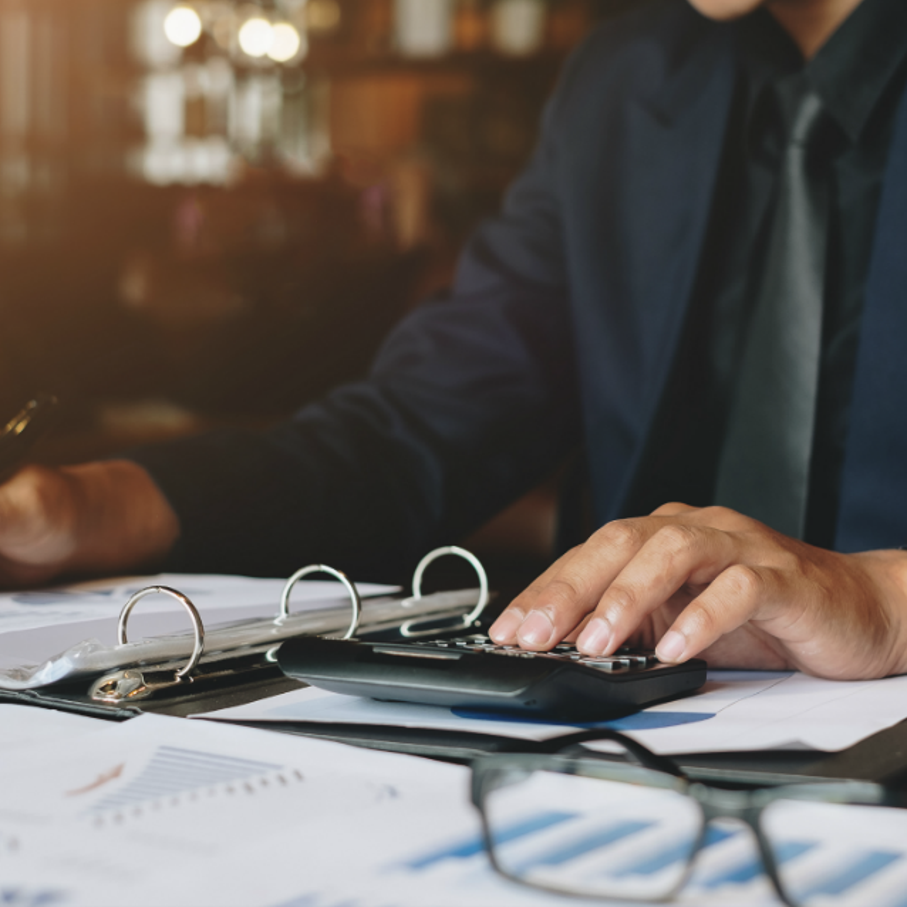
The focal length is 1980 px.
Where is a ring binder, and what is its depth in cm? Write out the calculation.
Position in the image: (269, 637)
Opposite edges: (91, 685), (486, 585)
Size in the image = √((486 - 91)² + (685 - 585)²) = 407 px
True size ≈ 15.3 cm
Distance from the camera = focal length × true size / size in the image = 1980 × 15.3 / 407 = 74.4 cm
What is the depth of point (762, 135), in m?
1.229
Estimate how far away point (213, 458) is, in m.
1.079
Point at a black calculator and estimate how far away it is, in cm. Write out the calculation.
Position in the image: (492, 675)
Opposite edges: (276, 661), (698, 690)
Size in the image = √((698 - 276)² + (690 - 661)²) = 423 px
True size ≈ 14.0 cm
Distance from the camera = focal length × true size / size in the image = 1980 × 14.0 / 423 = 65.5 cm
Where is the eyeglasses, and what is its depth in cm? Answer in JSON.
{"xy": [739, 830], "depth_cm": 55.1}
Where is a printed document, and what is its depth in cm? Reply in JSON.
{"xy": [667, 724], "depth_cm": 65.1}
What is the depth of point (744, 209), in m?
1.221
